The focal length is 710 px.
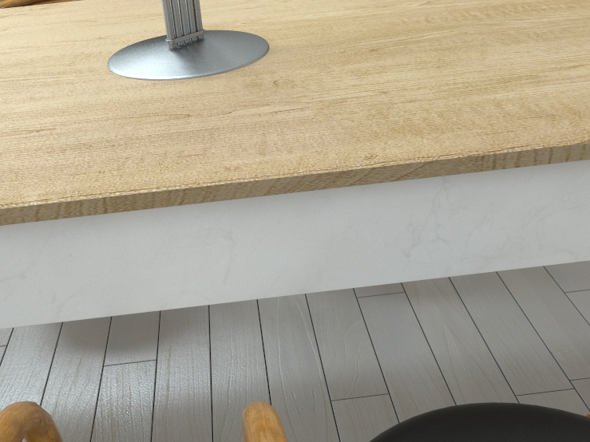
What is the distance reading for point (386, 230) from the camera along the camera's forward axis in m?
0.84

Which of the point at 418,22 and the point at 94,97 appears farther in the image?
the point at 418,22

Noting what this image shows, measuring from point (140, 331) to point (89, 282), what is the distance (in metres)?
1.02

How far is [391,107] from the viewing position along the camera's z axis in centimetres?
89

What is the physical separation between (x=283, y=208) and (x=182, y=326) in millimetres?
1084

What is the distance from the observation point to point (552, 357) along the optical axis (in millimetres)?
1647

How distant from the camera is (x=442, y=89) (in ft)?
3.05

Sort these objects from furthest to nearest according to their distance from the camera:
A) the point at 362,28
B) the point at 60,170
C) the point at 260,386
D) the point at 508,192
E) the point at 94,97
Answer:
the point at 260,386, the point at 362,28, the point at 94,97, the point at 508,192, the point at 60,170

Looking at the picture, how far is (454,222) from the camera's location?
2.79 ft

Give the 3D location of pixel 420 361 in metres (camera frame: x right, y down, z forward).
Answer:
(0.29, 0.33, 1.66)

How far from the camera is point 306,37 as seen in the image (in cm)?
119

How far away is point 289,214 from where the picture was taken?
0.82 m

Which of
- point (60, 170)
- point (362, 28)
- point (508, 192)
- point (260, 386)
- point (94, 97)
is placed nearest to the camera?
point (60, 170)

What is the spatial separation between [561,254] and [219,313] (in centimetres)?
112

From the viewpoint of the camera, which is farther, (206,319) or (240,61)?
(206,319)

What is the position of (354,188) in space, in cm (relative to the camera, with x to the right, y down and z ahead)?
(7, -4, 81)

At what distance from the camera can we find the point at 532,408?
2.83ft

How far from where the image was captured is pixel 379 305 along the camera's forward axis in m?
1.85

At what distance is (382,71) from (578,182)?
31cm

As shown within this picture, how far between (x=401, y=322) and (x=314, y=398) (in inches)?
13.3

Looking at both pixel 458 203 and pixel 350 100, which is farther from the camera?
pixel 350 100

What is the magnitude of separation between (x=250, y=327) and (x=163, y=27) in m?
0.81

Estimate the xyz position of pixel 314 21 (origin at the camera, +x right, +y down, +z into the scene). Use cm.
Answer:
(4, -36, 127)
